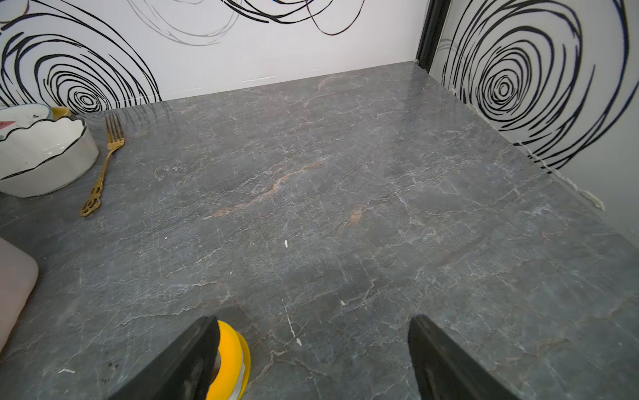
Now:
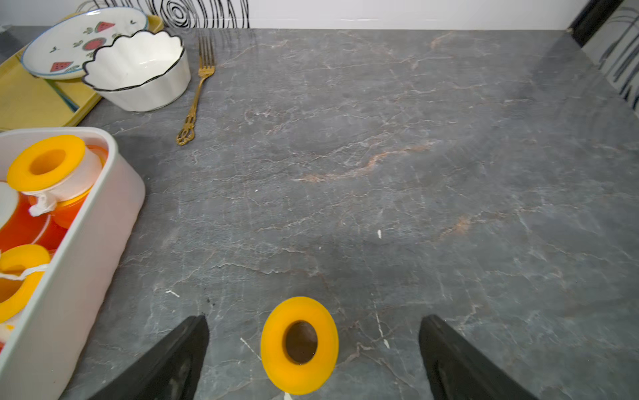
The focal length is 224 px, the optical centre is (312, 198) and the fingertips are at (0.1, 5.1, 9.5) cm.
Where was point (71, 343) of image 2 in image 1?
out of view
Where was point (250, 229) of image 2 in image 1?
[159, 276]
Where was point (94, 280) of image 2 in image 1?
out of view
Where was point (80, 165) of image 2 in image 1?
out of view
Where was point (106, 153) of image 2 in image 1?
out of view
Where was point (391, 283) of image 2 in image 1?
[299, 284]
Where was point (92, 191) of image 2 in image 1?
out of view
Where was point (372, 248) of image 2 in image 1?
[280, 258]
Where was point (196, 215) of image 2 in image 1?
[100, 279]
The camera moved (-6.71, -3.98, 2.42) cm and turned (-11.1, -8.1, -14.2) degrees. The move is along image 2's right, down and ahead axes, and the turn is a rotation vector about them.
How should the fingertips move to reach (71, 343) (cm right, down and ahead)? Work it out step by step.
In image 1: out of view, so can't triangulate
Depth ≈ 17.2 cm
Right of the camera ≈ -18.6 cm
Down from the camera ≈ 10.4 cm
Offset = (right, down, depth) − fingertips = (-18.6, 10.4, 17.2) − (0.1, 5.1, 9.5) = (-18.7, 5.3, 7.7) cm
Would closing now pinch that exact spot? no
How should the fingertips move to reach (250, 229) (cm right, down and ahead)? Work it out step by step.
In image 1: (159, 276)
Lens distortion: small
With the camera's turn undone = (159, 276) rotated by (11.1, 8.1, 14.2) degrees = (198, 195)
Shift in x = 198 − 250 = -52 px
Pixels from centre = 198 − 312 = -114 px
Depth = (focal length × move right − pixels from centre × move ahead) ÷ shift = (224 × (-6.71) − (-114) × 2.42) ÷ (-52) = (-1503.04 − (-275.88)) ÷ (-52) = -1227.16 ÷ (-52) = 23.6 cm
Right of the camera ≈ -6.5 cm
Down from the camera ≈ 3.0 cm
Offset = (right, down, depth) − fingertips = (-6.5, 3.0, 23.6) − (0.1, 5.1, 9.5) = (-6.6, -2.1, 14.1) cm
Would closing now pinch that exact spot? no
